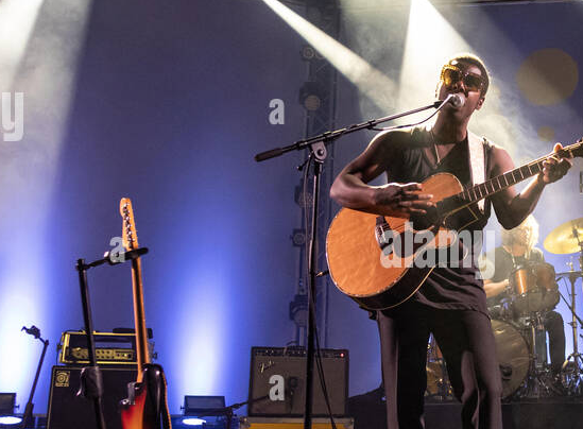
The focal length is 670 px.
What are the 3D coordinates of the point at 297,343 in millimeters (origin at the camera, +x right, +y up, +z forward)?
(116, -1852, 9587)

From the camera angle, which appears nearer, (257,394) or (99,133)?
(257,394)

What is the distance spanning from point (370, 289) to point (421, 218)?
39 cm

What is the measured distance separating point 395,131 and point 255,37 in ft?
27.7

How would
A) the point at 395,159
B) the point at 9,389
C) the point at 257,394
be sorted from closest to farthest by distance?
the point at 395,159
the point at 257,394
the point at 9,389

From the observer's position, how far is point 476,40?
431 inches

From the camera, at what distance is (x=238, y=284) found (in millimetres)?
10195

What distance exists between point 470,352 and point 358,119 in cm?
855

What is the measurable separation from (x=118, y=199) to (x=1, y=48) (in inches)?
101

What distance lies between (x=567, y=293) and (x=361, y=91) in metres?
4.60

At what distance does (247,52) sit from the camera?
37.0ft

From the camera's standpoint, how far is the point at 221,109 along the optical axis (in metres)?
11.0

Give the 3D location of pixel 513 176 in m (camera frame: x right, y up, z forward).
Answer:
(1.03, 0.18, 3.00)

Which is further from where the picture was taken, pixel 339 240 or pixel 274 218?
pixel 274 218

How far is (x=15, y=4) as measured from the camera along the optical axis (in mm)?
10988

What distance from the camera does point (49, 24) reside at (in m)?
11.0

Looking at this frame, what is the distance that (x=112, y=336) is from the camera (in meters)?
7.02

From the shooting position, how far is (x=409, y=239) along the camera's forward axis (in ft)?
9.64

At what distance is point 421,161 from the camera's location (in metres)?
3.18

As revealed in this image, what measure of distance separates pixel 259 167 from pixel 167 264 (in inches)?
83.2

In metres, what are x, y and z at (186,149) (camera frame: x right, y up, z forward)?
(-1.47, 0.92, 10.78)

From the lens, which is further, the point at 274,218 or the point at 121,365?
the point at 274,218

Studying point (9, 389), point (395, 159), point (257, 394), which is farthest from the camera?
point (9, 389)
